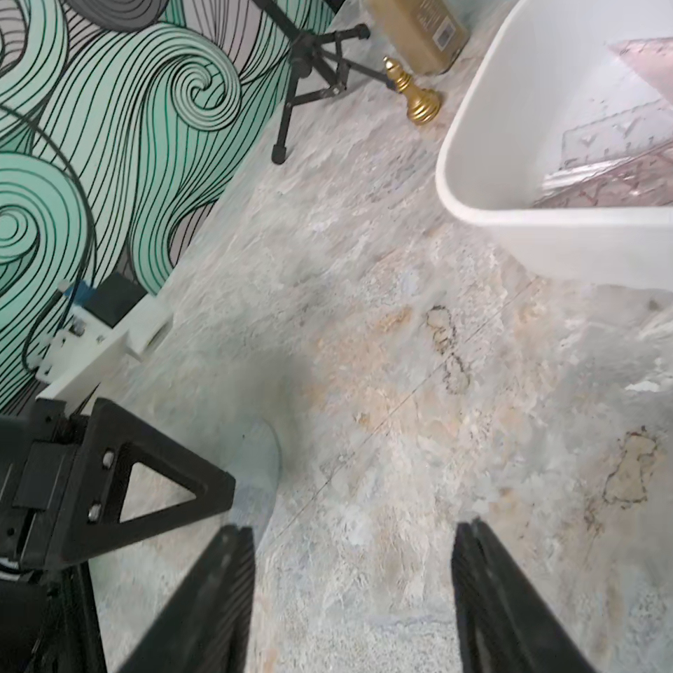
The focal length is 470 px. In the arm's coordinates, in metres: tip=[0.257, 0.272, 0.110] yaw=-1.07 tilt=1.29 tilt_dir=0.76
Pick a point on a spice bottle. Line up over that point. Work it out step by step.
Spice bottle: pixel (404, 2)
Spot straight below the gripper: (566, 620)
Error right in the image ≈ 0.011 m, ignoring height (the point only appears left of the landing spot because of the viewpoint)
Error up in the image ≈ 0.367 m
Image right, in the arm's axes = (cos(yaw), sin(yaw)) = (cos(-1.07), sin(-1.07)) = (0.480, -0.877)
Image up, in the arm's axes = (-sin(yaw), cos(yaw)) = (0.877, 0.480)
Move = error right × image right + error up × image up = 0.011 × (0.480, -0.877) + 0.367 × (0.877, 0.480) = (0.327, 0.167) m
Target = tip + move = (0.257, 0.272) + (0.327, 0.167) = (0.584, 0.439) m
Distance to move = √(0.327² + 0.167²) = 0.367 m
Lined up before the move (within 0.02 m)? 0.367 ≥ 0.02, so no
